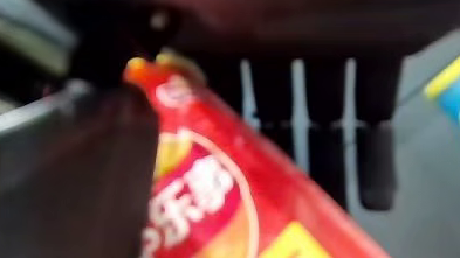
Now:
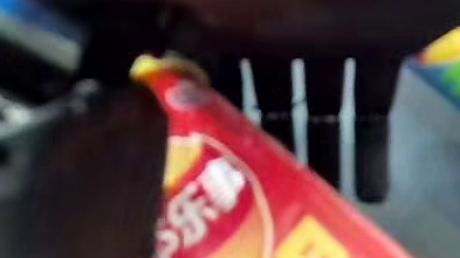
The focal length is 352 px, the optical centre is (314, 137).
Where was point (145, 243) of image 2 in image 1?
on the gripper
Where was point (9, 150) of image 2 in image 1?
on the gripper
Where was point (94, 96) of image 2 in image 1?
on the gripper
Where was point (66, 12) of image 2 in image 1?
on the gripper
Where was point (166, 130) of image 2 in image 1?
on the gripper
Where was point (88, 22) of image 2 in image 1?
on the gripper
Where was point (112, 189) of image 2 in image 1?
on the gripper
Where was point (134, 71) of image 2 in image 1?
on the gripper
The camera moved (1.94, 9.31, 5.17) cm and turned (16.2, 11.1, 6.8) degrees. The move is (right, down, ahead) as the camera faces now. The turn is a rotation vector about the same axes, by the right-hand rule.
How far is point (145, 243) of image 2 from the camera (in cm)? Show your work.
Match in image 1: it moves with the camera, so can't triangulate
Estimated depth ≈ 8.2 cm
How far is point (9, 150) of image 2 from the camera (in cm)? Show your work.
Match in image 1: it moves with the camera, so can't triangulate
Estimated depth ≈ 5.2 cm
